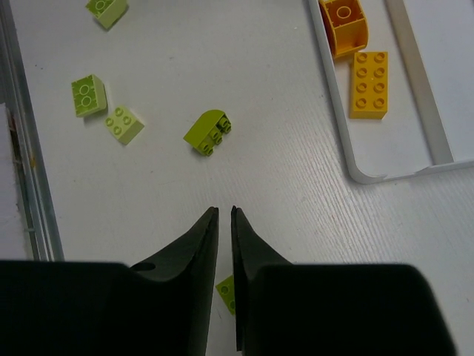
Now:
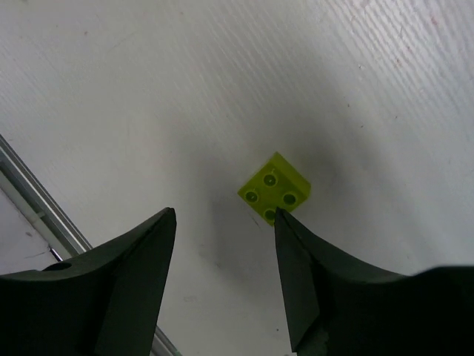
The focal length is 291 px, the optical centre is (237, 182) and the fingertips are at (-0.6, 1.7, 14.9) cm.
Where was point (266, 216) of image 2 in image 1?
[230, 306]
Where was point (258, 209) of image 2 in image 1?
[226, 300]
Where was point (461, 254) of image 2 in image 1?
out of view
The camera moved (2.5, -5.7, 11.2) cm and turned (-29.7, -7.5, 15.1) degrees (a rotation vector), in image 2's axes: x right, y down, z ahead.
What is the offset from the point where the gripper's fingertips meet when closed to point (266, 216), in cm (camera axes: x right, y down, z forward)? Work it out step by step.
Match in image 1: (230, 306)
Lens distortion: small
Without the rotation = (230, 306) rotated by (29.7, 7.5, -15.1) degrees = (279, 143)
Shift in y = 143 - 216 = -73 px
Pixels from centre = 143 - 182 = -39 px
Depth = (focal length · move down - pixels from centre · move ahead) / shift = (291 · (-5.7) - (-39) · 11.2) / (-73) = (-1658.7 - (-436.8)) / (-73) = -1221.9 / (-73) = 16.7 cm
Right of the camera = (x - centre x) · depth / focal length = (266 - 237) · 16.7 / 291 = 1.7 cm
Down from the camera = (y - centre y) · depth / focal length = (216 - 182) · 16.7 / 291 = 2.0 cm
From the fingertips = (right, down, depth) - fingertips = (1.7, 2.0, 16.7) - (-0.6, 1.7, 14.9) = (2.3, 0.3, 1.8) cm
Between the fingers? maybe
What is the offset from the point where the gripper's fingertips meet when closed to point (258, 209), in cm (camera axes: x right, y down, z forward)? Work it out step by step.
Match in image 1: (226, 300)
Lens distortion: small
Without the rotation = (226, 300) rotated by (29.7, 7.5, -15.1) degrees = (274, 139)
Shift in y = 139 - 209 = -70 px
Pixels from centre = 139 - 182 = -43 px
Depth = (focal length · move down - pixels from centre · move ahead) / shift = (291 · (-5.7) - (-43) · 11.2) / (-70) = (-1658.7 - (-481.6)) / (-70) = -1177.1 / (-70) = 16.8 cm
Right of the camera = (x - centre x) · depth / focal length = (258 - 237) · 16.8 / 291 = 1.2 cm
Down from the camera = (y - centre y) · depth / focal length = (209 - 182) · 16.8 / 291 = 1.6 cm
From the fingertips = (right, down, depth) - fingertips = (1.2, 1.6, 16.8) - (-0.6, 1.7, 14.9) = (1.8, -0.1, 1.9) cm
Between the fingers? maybe
